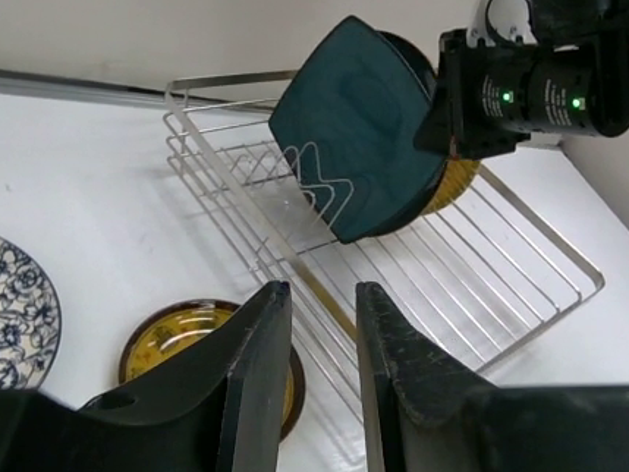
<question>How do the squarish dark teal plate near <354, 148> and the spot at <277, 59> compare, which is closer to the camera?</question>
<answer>the squarish dark teal plate near <354, 148></answer>
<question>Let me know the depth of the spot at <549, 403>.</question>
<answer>around 0.033 metres</answer>
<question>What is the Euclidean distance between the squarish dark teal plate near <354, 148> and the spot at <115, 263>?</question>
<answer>around 0.251 metres</answer>
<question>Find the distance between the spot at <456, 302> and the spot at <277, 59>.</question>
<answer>around 0.395 metres</answer>
